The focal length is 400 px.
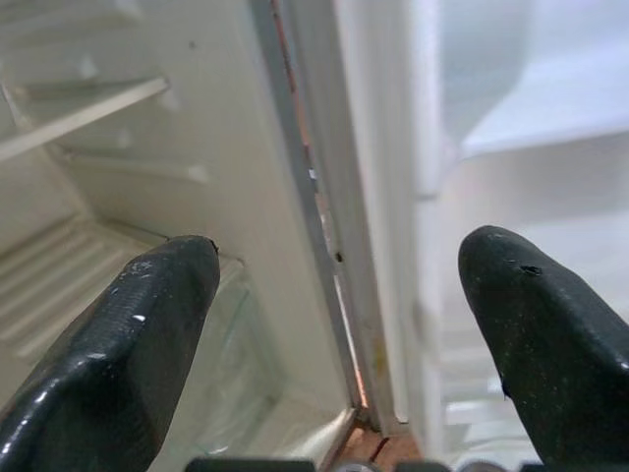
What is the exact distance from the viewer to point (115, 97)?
0.939 ft

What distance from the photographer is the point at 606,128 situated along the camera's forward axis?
0.17m

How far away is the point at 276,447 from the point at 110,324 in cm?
45.8

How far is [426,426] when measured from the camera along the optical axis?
0.29 meters

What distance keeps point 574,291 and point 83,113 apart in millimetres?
304

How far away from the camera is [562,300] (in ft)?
0.21

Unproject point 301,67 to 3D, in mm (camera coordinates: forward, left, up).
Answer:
(220, 7, 92)

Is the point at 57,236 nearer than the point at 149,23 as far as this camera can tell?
No

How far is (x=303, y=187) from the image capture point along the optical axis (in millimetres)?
279

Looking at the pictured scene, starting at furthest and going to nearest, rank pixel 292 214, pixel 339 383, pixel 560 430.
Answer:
pixel 339 383 → pixel 292 214 → pixel 560 430

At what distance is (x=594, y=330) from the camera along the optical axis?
0.195 ft

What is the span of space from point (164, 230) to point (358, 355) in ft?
0.73

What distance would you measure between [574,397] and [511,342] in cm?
1.7

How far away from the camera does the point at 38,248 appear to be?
1.508ft

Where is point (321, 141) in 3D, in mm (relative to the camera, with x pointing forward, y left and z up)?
(244, -5, 57)

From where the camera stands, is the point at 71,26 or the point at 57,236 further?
the point at 57,236

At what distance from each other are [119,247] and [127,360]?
1.335 ft

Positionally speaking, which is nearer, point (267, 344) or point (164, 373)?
point (164, 373)

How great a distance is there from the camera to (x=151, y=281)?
0.07m

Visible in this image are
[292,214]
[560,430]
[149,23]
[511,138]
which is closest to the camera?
[560,430]

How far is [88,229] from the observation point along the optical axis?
0.47 meters

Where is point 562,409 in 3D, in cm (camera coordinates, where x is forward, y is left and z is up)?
(6.5, -4.1, -2.9)

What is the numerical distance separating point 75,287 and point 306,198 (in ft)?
0.83
